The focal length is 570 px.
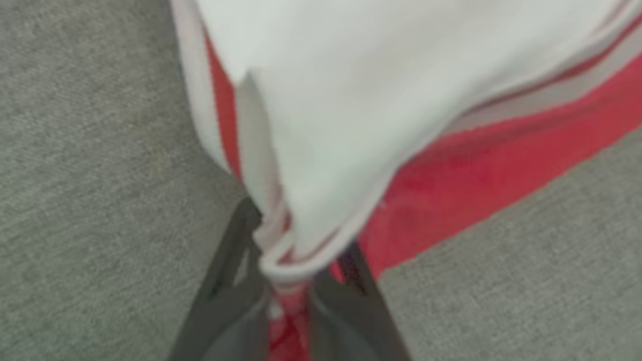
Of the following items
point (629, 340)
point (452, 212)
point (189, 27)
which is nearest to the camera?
point (189, 27)

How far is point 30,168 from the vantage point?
4.62 inches

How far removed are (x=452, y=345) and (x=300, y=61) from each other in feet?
0.269

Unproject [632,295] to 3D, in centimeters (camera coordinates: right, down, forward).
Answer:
(8.3, 3.1, 15.8)

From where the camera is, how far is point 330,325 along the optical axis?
77 mm

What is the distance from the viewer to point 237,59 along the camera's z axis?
0.109 metres

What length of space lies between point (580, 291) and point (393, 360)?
0.336ft

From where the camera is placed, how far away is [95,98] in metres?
0.120

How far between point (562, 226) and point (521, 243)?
13 mm

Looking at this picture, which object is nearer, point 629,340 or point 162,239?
point 162,239

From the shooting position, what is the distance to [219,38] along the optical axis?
109 mm

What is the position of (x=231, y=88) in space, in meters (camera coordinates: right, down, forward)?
(-0.018, -0.019, 0.111)

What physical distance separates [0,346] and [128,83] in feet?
0.211

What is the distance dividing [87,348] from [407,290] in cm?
7.6

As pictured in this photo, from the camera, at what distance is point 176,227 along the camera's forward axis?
4.93 inches

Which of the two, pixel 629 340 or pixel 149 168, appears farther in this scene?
pixel 629 340

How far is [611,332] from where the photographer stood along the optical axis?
0.158 metres

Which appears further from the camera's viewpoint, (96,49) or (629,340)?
(629,340)

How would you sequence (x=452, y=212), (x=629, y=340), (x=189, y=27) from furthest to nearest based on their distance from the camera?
(x=629, y=340), (x=452, y=212), (x=189, y=27)

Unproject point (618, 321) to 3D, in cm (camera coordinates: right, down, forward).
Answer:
(8.0, 3.8, 15.8)

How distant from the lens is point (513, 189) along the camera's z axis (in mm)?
140

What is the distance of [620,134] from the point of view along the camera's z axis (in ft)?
0.496

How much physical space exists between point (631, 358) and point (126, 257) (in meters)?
0.137
